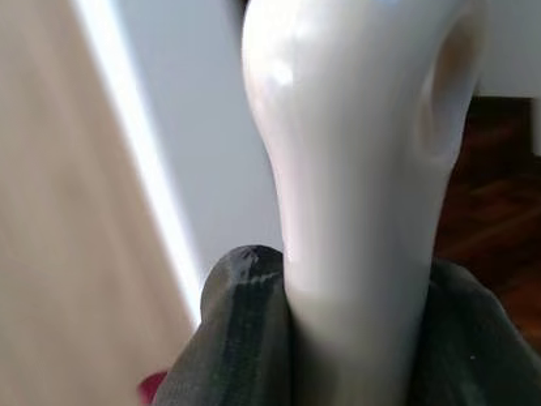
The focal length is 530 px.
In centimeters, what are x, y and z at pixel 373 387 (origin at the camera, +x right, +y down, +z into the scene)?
(1.5, 2.6, 7.4)

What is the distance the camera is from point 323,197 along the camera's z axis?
63 millimetres

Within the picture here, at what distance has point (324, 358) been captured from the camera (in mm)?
72

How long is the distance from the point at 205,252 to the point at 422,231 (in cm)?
80.8

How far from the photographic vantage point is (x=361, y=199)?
0.204 ft

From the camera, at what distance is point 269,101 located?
0.063m

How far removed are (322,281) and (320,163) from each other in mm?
16

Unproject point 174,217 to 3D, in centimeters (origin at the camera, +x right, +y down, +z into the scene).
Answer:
(-15.0, 2.3, 85.1)

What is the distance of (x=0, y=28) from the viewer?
98.3cm

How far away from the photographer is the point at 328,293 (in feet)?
0.223

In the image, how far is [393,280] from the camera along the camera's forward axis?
0.067 m

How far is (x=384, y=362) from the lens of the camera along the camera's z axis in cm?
7.2

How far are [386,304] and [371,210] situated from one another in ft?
0.045

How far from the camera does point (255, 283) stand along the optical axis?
0.070m

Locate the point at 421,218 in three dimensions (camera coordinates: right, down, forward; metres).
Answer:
(0.019, 0.002, 0.066)
